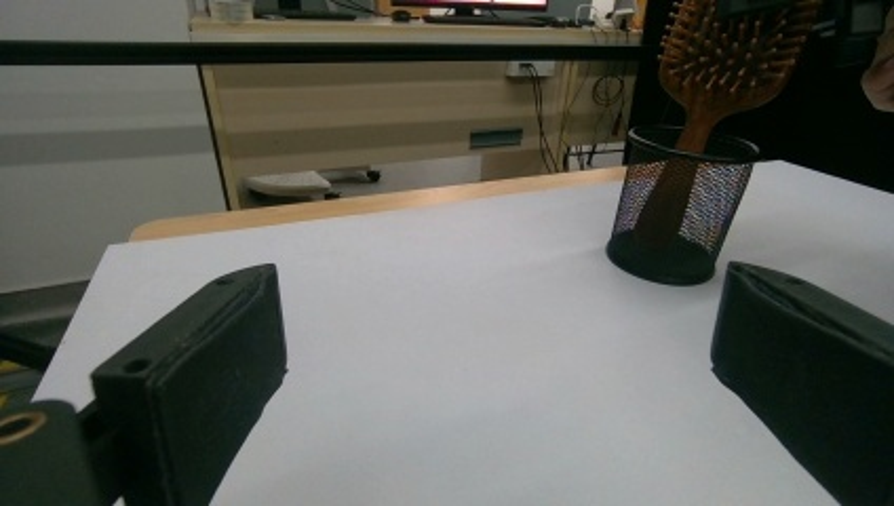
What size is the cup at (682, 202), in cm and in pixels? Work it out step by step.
Real size ~ 9.5 cm
Opposite edges: (667, 284), (691, 155)
Size in pixels = sqrt((691 - 667)**2 + (284 - 155)**2) = 131 px
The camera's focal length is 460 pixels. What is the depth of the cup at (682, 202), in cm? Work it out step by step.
Depth = focal length * real size / size in pixels = 460 * 9.5 / 131 = 33.4 cm
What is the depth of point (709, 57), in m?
0.317
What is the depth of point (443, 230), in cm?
40.5
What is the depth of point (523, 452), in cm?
20.5
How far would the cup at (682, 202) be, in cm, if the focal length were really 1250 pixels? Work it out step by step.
Depth = focal length * real size / size in pixels = 1250 * 9.5 / 131 = 90.6 cm
